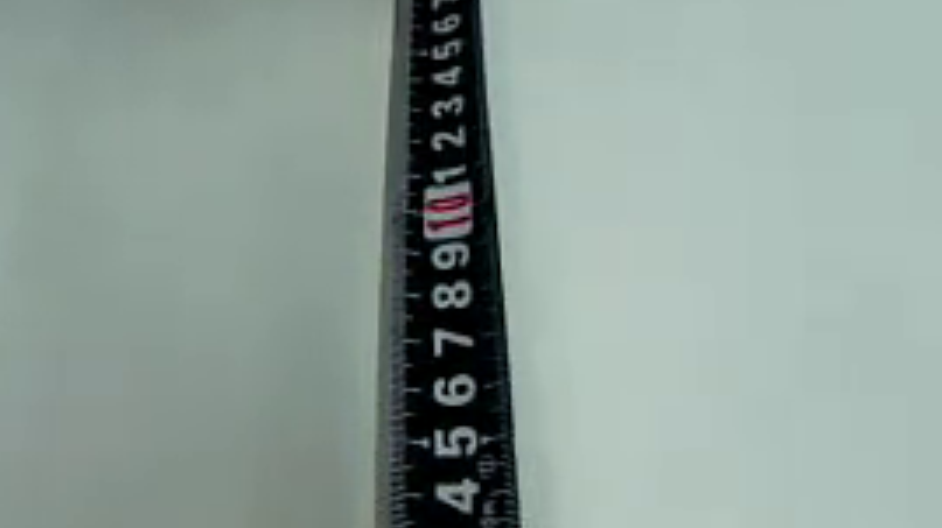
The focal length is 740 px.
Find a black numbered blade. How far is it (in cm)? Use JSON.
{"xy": [453, 484], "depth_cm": 12.5}
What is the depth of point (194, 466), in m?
0.140
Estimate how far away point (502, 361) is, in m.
0.137
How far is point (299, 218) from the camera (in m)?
0.166
